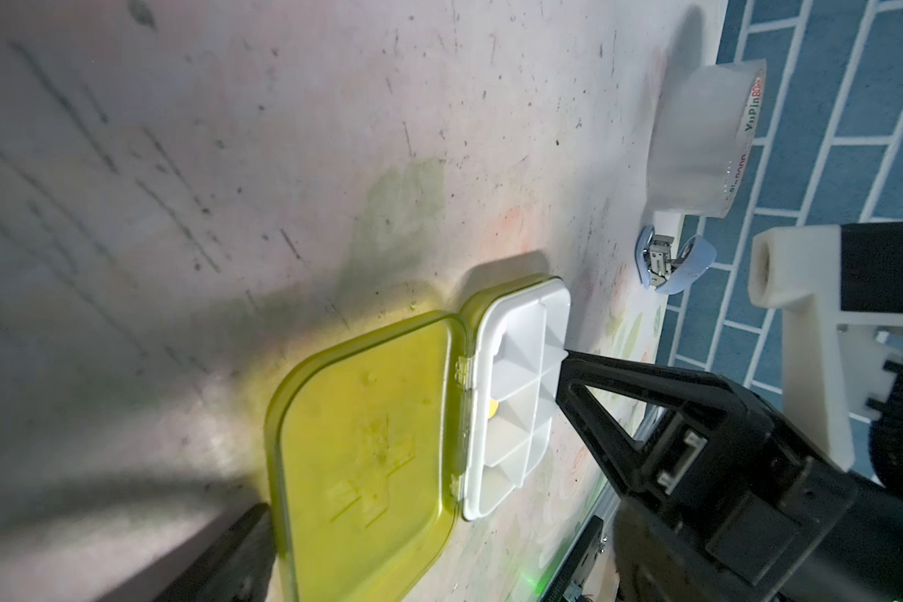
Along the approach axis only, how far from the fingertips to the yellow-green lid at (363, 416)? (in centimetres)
Along the gripper's pointing direction, the yellow-green lid at (363, 416) lies ahead of the fingertips by 2.3 cm.
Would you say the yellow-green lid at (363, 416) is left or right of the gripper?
Horizontally, the yellow-green lid at (363, 416) is offset from the gripper to the left.
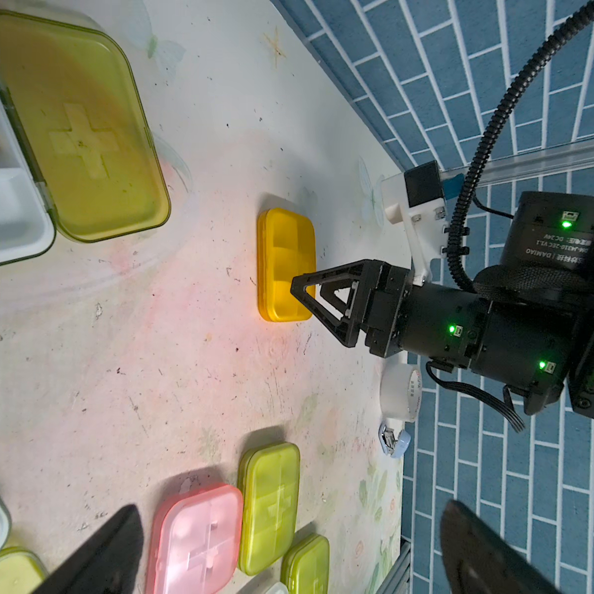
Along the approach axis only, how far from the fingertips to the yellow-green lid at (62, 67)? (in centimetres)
Along the gripper's pointing direction, the yellow-green lid at (62, 67) lies ahead of the fingertips by 15.3 cm.
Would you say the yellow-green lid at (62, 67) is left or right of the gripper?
Horizontally, the yellow-green lid at (62, 67) is offset from the gripper to the left.
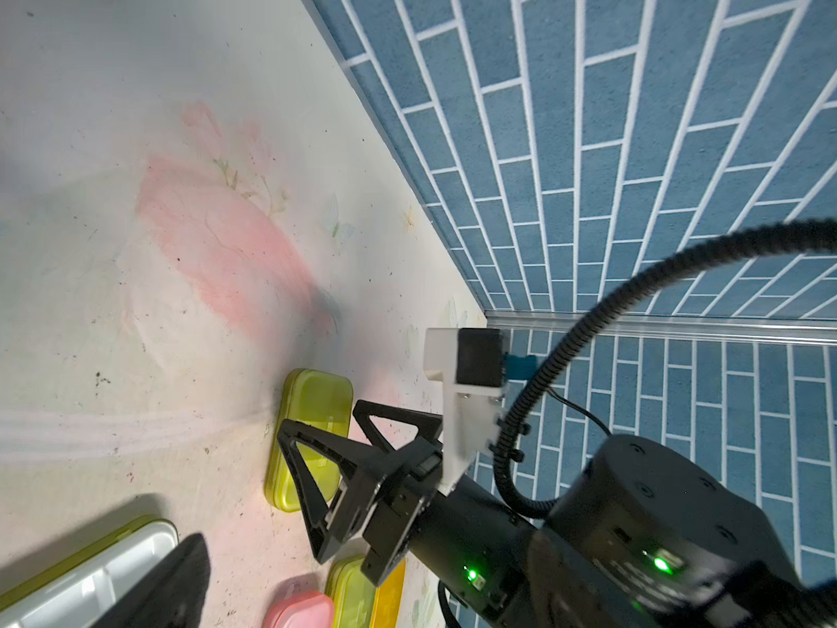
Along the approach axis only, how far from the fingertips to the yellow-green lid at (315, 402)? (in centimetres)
Along the gripper's pointing direction, the yellow-green lid at (315, 402) lies ahead of the fingertips by 15.5 cm.
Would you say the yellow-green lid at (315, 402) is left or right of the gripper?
Horizontally, the yellow-green lid at (315, 402) is offset from the gripper to the left.
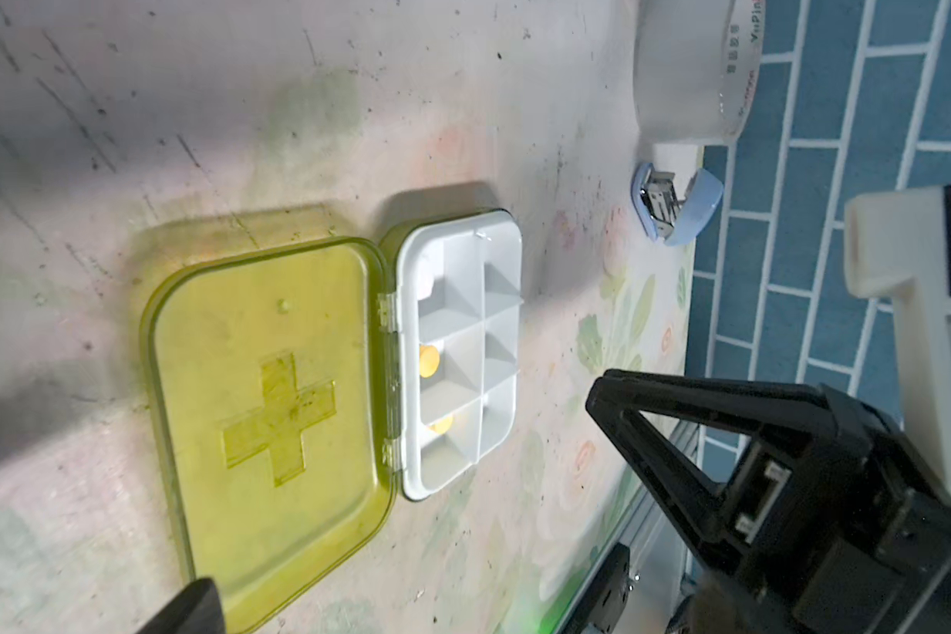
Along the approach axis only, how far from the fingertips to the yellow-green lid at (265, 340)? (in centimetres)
Along the gripper's pointing direction, the yellow-green lid at (265, 340) lies ahead of the fingertips by 6.0 cm.
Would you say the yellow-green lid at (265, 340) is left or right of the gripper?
Horizontally, the yellow-green lid at (265, 340) is offset from the gripper to the left.
